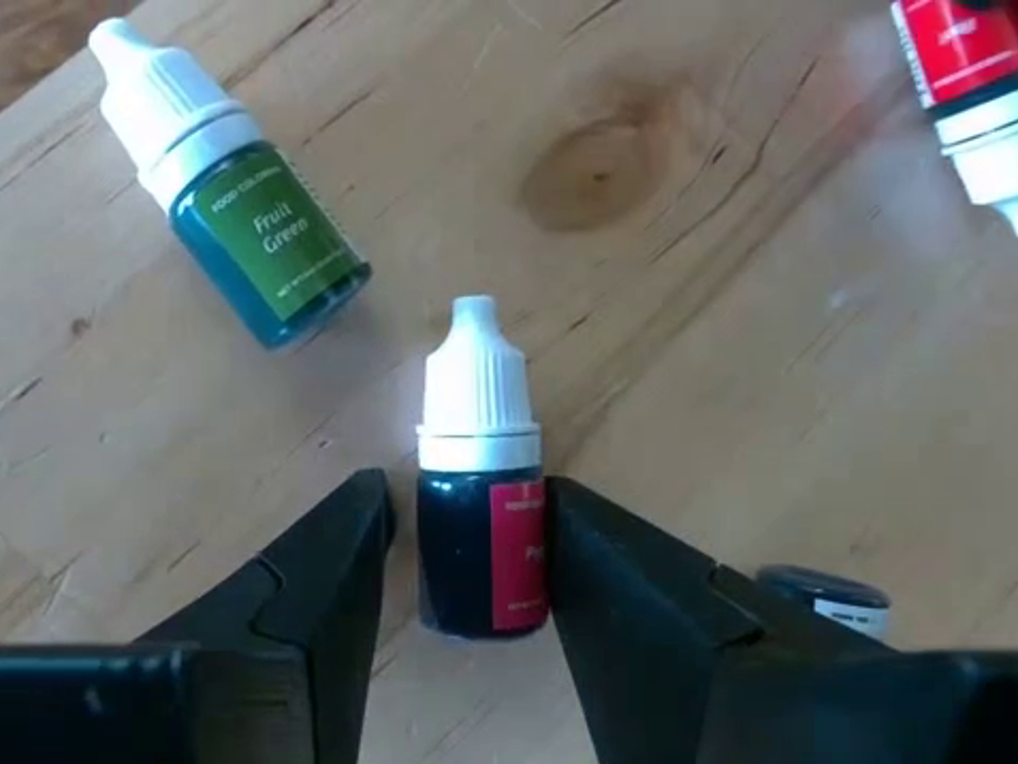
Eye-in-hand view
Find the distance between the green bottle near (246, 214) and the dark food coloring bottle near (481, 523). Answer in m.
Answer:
Looks like 0.049 m.
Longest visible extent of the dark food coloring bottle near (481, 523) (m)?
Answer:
Around 0.046 m long.
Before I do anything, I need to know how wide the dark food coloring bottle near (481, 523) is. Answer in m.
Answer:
It's about 0.016 m across.
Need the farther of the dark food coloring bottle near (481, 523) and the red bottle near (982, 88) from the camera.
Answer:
The red bottle is deeper.
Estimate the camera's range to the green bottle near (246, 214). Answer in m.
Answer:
About 0.084 m.
